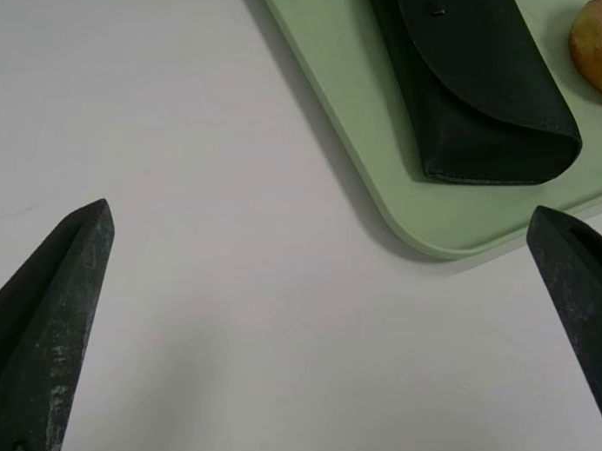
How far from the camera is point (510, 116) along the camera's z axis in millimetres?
258

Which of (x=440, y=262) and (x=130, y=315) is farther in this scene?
(x=440, y=262)

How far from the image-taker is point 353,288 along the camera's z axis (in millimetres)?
250

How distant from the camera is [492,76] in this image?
267 mm

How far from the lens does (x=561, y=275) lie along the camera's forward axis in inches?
4.44

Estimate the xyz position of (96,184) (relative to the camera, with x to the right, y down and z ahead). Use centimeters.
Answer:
(-9.1, -1.8, 24.6)

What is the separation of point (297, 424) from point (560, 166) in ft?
0.571

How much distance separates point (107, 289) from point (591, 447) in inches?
8.44

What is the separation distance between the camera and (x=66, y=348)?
94 millimetres

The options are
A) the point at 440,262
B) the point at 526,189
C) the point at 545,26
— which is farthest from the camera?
the point at 545,26

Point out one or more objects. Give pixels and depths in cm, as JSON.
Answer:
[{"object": "pouch", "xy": [468, 61], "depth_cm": 27.0}]

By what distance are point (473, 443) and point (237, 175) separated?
0.508ft

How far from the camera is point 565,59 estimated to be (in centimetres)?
33.4

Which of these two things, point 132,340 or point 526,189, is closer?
point 132,340

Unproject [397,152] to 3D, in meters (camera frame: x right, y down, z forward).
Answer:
(0.047, -0.036, 0.282)

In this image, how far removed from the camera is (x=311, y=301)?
243mm

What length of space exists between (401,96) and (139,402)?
197 millimetres

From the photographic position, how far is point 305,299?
24.3 centimetres
